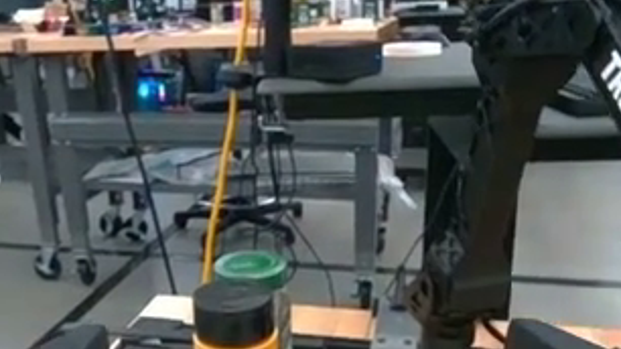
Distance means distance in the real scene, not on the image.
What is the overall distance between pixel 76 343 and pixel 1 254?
10.749ft

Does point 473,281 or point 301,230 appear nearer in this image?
point 473,281

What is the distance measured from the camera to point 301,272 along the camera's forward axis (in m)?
2.757

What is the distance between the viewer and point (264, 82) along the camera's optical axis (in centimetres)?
106.9

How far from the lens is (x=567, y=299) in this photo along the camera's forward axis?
2534 mm

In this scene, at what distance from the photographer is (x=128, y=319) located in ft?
7.770

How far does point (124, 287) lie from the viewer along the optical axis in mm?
2644

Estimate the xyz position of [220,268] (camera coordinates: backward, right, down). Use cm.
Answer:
(-40.0, -5.6, 5.8)

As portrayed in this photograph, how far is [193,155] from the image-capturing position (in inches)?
103.99

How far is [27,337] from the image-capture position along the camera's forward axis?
223.2cm

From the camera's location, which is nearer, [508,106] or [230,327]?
[230,327]

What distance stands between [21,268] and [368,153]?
66.01 inches

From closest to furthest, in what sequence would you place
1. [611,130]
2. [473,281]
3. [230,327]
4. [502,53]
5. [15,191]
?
[230,327] → [502,53] → [473,281] → [611,130] → [15,191]

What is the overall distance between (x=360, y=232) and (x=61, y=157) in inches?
48.19

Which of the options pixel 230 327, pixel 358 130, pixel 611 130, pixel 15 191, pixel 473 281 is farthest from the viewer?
pixel 15 191

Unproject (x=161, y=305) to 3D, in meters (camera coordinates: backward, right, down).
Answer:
(-0.896, -0.209, 0.183)

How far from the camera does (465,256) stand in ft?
2.069

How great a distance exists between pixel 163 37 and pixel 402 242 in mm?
1329

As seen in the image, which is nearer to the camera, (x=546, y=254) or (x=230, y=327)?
(x=230, y=327)

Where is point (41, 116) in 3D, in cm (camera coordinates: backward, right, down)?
(-254.4, -106.1, -22.7)

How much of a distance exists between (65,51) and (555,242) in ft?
7.401

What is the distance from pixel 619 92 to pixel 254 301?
0.262 meters

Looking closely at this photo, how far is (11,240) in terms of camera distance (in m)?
3.134
